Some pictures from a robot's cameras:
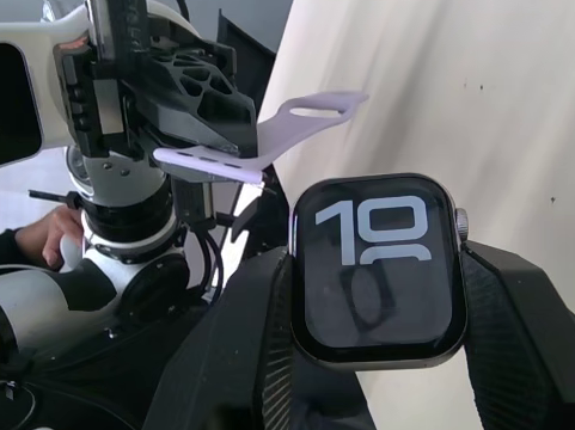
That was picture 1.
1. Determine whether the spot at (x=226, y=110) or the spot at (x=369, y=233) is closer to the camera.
Closer: the spot at (x=369, y=233)
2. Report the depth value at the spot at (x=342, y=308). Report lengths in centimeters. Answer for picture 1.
The depth is 8.7 centimetres.
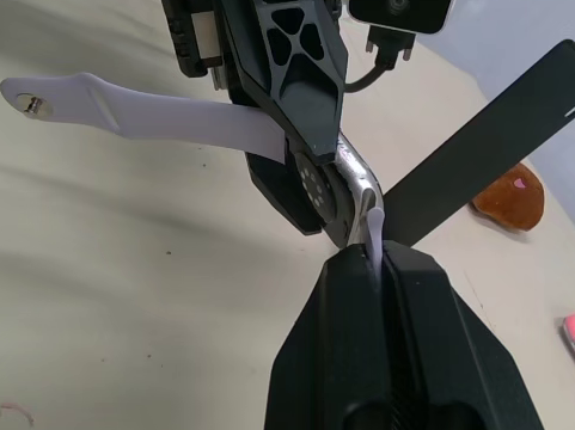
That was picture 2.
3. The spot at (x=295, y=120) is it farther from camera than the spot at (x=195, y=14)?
nope
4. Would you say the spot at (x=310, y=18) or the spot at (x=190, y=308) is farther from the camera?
The farther one is the spot at (x=190, y=308).
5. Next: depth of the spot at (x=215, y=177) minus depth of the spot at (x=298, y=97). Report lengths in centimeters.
Approximately 15.6 centimetres.
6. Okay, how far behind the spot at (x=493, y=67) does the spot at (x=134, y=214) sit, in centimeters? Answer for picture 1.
Approximately 13.3 centimetres.
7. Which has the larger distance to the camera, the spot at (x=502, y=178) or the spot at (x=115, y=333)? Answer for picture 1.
That would be the spot at (x=115, y=333).
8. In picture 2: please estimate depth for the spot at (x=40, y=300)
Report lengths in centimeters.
About 16.9 centimetres from the camera.
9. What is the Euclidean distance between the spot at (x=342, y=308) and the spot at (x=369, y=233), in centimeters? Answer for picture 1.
About 1.6 centimetres apart.
